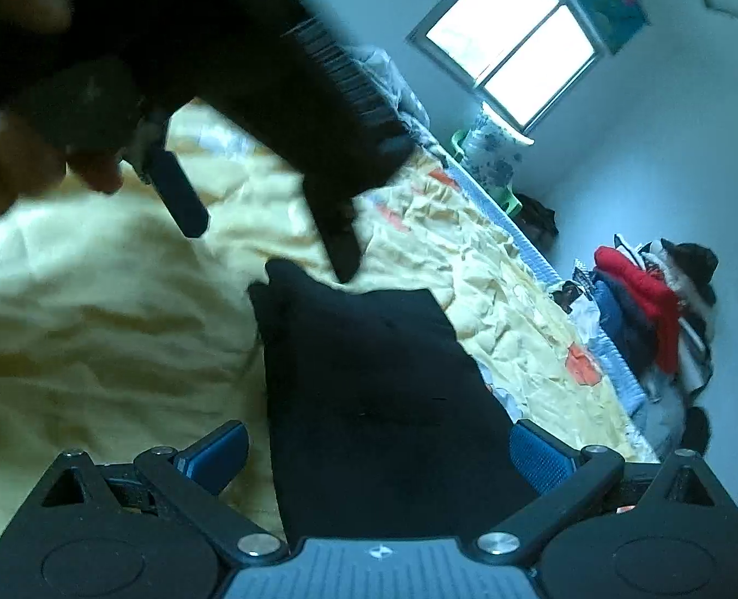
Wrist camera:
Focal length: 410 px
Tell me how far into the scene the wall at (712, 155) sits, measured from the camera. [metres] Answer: ~1.84 m
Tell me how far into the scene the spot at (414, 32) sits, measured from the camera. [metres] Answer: ~1.82 m
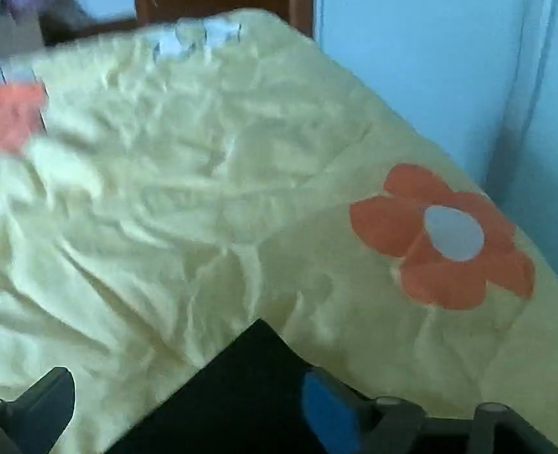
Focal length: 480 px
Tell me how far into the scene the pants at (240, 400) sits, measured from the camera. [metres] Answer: ~0.14 m
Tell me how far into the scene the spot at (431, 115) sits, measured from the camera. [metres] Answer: ~0.75 m
